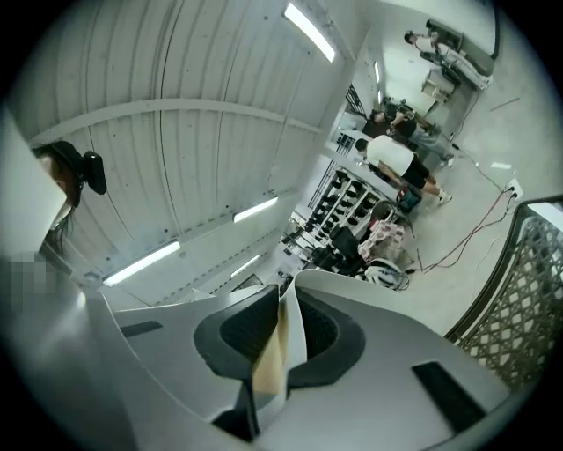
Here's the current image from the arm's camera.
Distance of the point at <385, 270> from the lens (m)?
1.371 metres
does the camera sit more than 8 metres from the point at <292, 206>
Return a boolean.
False
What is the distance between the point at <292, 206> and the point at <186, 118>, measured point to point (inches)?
172.1 inches
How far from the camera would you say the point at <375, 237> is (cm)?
149.5 centimetres
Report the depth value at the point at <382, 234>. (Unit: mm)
1447 millimetres
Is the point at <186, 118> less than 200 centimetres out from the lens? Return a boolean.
True
